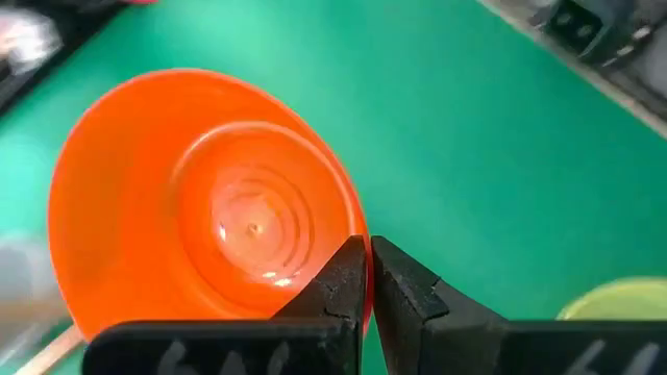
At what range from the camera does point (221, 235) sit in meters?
0.15

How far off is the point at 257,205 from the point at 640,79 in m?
0.34

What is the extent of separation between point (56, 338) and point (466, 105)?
48.5 centimetres

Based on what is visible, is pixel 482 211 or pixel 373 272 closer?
pixel 373 272

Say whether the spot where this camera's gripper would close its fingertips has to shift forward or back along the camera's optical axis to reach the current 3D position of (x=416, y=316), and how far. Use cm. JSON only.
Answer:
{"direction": "back", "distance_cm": 4.9}

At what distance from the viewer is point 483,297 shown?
0.28 m

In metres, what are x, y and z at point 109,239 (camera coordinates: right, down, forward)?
(-0.095, 0.020, 0.140)

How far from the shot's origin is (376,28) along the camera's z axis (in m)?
0.35

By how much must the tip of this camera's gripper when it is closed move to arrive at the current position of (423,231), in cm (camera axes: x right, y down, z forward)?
(6.8, 1.8, 19.4)

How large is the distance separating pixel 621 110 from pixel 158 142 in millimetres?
353

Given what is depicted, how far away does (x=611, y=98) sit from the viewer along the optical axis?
290 mm

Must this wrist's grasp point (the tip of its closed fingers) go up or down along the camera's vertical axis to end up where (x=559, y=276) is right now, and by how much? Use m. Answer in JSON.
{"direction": "down", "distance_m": 0.050}

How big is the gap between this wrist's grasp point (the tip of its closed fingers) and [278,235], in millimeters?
52

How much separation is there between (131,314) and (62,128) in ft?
1.40

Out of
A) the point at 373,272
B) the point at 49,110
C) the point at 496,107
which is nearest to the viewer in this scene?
the point at 373,272

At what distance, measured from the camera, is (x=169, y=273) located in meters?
0.15

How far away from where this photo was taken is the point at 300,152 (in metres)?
0.14

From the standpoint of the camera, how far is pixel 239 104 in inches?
5.09

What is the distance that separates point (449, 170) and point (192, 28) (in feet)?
1.17

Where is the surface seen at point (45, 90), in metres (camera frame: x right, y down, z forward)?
(-0.401, -0.139, 0.460)

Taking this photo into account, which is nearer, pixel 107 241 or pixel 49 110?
pixel 107 241

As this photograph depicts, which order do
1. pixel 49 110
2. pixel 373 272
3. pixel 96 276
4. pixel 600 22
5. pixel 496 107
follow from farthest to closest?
pixel 49 110 > pixel 496 107 > pixel 600 22 > pixel 96 276 > pixel 373 272

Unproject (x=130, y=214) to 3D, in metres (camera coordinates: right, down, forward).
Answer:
(-0.089, 0.010, 0.145)

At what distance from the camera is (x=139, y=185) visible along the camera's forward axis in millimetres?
144

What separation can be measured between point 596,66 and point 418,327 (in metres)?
0.34

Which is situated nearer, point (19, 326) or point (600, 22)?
point (600, 22)

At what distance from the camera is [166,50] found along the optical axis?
1.383ft
